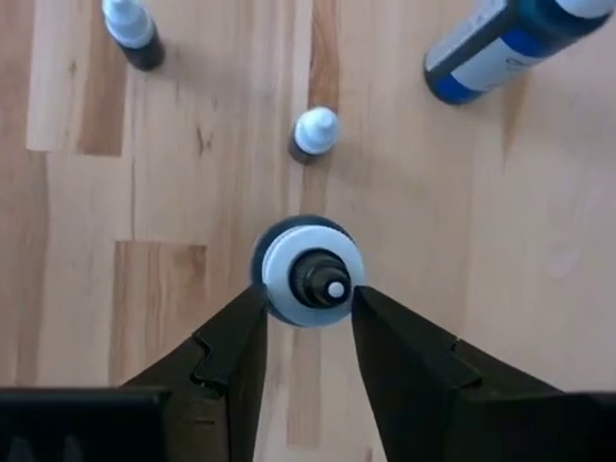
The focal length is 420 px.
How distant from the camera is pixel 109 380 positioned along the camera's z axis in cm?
19.1

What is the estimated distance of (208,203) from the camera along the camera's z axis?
0.657ft

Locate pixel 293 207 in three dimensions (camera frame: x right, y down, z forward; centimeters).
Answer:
(-0.8, -1.2, 20.7)

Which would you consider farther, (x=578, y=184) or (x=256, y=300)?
(x=578, y=184)

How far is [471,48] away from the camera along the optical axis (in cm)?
17.6

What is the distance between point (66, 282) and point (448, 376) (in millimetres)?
184

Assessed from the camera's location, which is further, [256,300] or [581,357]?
[581,357]

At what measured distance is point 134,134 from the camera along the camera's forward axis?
0.195 m

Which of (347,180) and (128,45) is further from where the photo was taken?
(347,180)

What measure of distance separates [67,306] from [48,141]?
0.258 feet

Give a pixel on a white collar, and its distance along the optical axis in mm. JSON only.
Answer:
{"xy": [277, 272], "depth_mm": 110}

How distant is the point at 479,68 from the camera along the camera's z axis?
180 millimetres

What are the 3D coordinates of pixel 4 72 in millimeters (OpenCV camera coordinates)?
(-143, -75, 185)

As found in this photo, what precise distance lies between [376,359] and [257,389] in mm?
26

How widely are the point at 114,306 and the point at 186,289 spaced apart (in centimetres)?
3.5

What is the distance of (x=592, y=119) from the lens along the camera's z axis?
0.770 feet

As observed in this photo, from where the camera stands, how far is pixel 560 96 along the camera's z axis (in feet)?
0.760

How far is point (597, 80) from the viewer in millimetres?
235
